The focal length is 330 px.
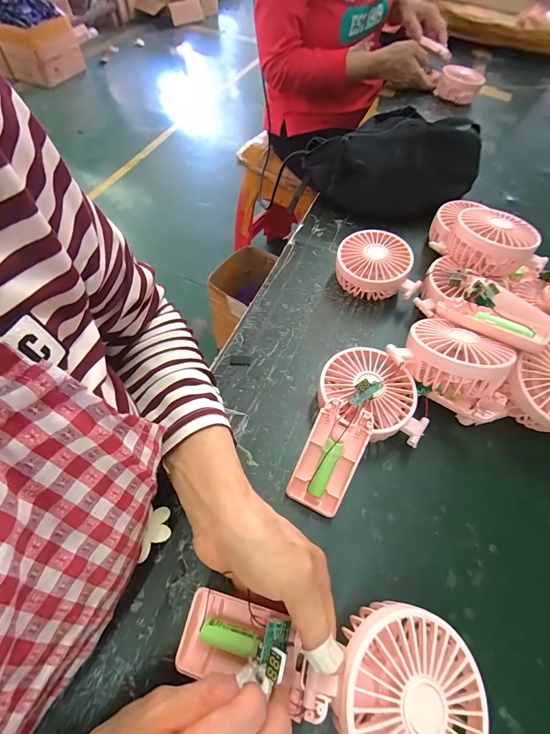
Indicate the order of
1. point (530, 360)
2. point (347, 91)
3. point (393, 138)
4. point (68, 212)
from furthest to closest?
point (347, 91), point (393, 138), point (530, 360), point (68, 212)

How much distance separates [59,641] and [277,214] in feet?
4.587

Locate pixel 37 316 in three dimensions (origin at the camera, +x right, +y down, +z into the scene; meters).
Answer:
(-0.111, -0.024, 0.156)

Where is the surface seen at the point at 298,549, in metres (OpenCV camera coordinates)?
(0.014, 0.110, 0.202)

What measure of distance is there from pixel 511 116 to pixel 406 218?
515mm

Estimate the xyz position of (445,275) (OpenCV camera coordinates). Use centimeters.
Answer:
(19.4, -10.3, 37.9)

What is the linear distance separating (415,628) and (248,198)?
3.794 feet

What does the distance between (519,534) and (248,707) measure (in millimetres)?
256

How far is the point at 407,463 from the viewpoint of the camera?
1.050ft

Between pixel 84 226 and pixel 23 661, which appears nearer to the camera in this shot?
pixel 23 661

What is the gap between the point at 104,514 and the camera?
0.179m

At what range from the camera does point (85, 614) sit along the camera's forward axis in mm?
182

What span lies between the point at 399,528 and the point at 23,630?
261mm

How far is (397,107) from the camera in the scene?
26.89 inches

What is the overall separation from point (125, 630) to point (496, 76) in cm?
125.9

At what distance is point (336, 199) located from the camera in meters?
0.513

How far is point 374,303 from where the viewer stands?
421 millimetres

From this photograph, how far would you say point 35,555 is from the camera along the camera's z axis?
15.4cm

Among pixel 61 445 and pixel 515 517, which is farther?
pixel 515 517

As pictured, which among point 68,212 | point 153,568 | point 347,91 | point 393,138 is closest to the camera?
point 68,212

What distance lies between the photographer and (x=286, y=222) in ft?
4.455

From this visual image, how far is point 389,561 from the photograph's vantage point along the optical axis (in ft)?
0.897

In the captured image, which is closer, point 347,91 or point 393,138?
point 393,138
